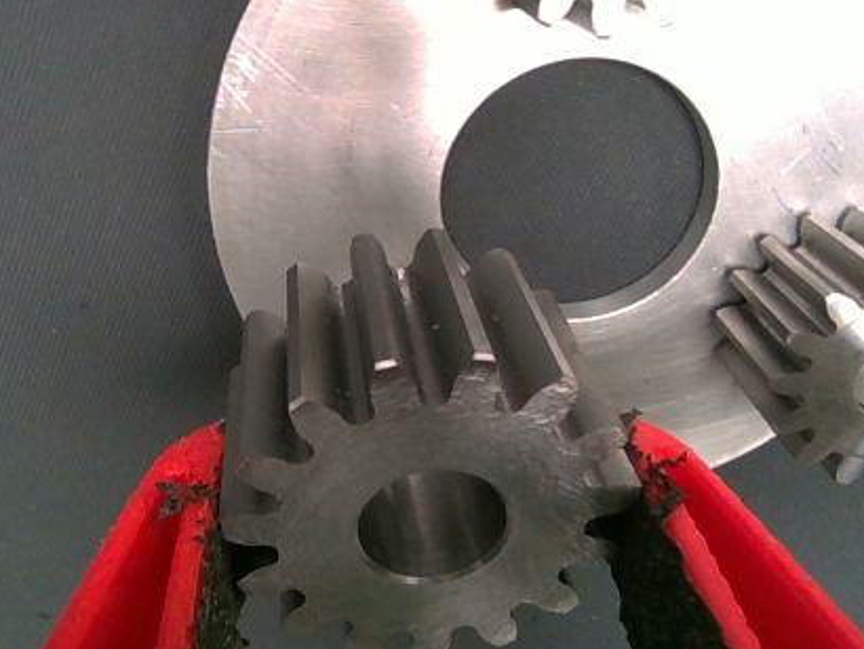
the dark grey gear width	1.4 in
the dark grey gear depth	3.0 in
